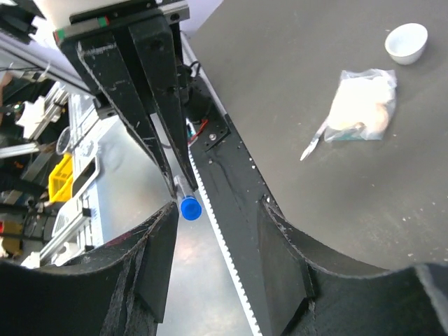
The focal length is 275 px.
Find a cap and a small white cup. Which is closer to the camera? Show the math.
Cap: at (189, 208), depth ≈ 17.4 cm
Small white cup: at (406, 42), depth ≈ 35.4 cm
Depths: 17.4 < 35.4
Answer: cap
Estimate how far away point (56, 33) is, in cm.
14.7
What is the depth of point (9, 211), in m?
2.814
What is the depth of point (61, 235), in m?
0.803
